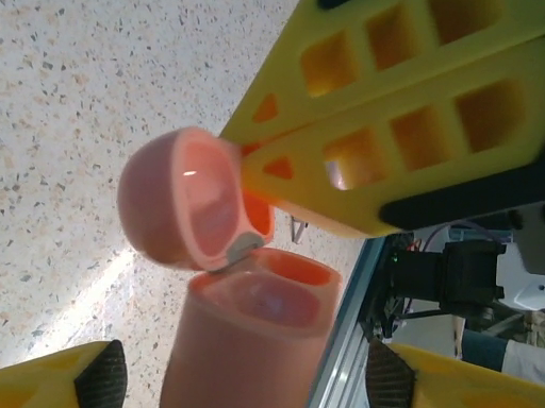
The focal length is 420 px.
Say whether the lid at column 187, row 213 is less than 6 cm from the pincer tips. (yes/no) Yes.
